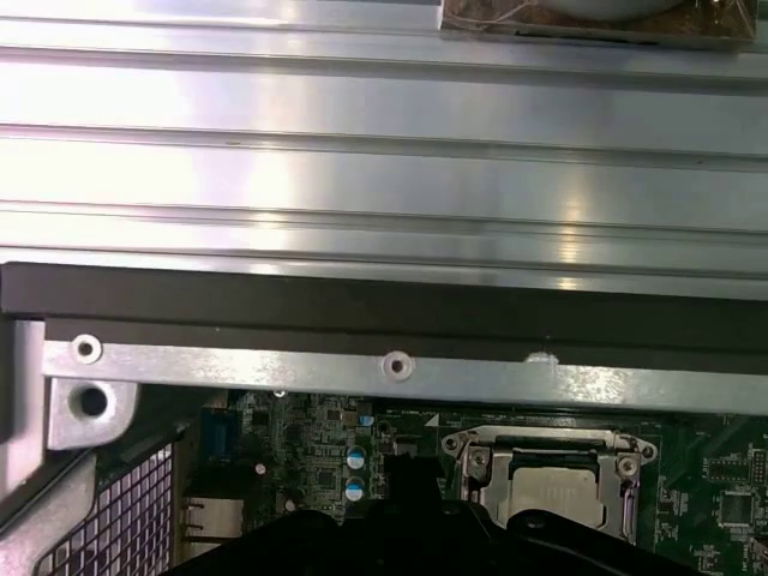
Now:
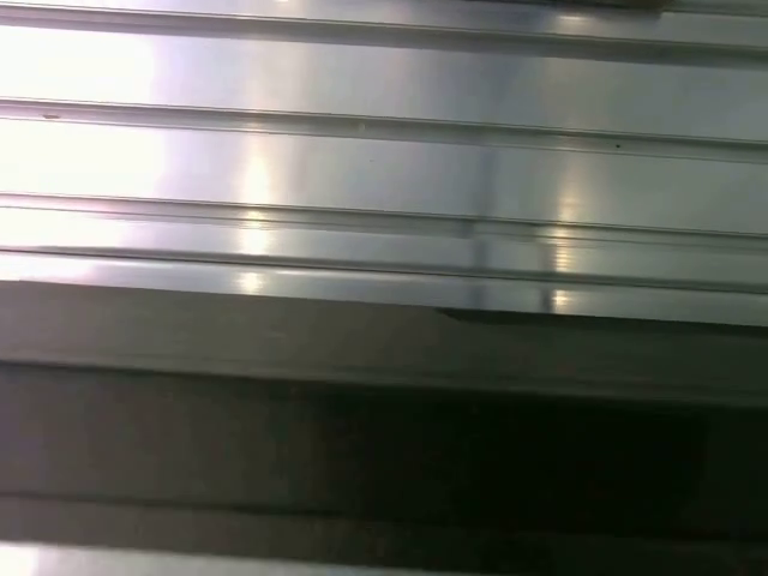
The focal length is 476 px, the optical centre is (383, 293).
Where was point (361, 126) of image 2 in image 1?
[497, 150]
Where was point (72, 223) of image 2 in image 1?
[256, 232]
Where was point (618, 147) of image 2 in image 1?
[706, 164]
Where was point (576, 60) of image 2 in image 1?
[670, 93]
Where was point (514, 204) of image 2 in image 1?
[622, 213]
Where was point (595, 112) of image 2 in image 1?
[686, 136]
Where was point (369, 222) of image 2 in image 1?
[503, 229]
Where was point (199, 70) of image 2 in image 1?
[364, 105]
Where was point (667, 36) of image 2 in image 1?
[746, 72]
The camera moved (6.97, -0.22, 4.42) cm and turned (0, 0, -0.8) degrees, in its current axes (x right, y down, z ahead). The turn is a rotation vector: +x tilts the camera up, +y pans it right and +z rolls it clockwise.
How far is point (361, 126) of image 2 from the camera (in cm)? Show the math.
Same point in image 1: (497, 150)
Lens distortion: small
Without the rotation = (497, 150) rotated by (0, 0, 0.8) degrees = (499, 152)
Disparity in x = 499 - 361 = 138 px
Pixels from centre = 499 - 383 = 116 px
Depth = (focal length * move right - pixels from centre * move ahead) / disparity = (476 * 6.97 - 116 * 4.42) / 138 = (3317.72 - 512.72) / 138 = 2805 / 138 = 20.3 cm
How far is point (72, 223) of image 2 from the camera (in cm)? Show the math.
Same point in image 1: (256, 232)
Lens distortion: small
Without the rotation = (256, 232) rotated by (0, 0, 0.8) degrees = (257, 230)
Disparity in x = 257 - 72 = 185 px
Pixels from centre = 257 - 383 = -126 px
Depth = (focal length * move right - pixels from centre * move ahead) / disparity = (476 * 6.97 - (-126) * 4.42) / 185 = (3317.72 - (-556.92)) / 185 = 3874.64 / 185 = 20.9 cm
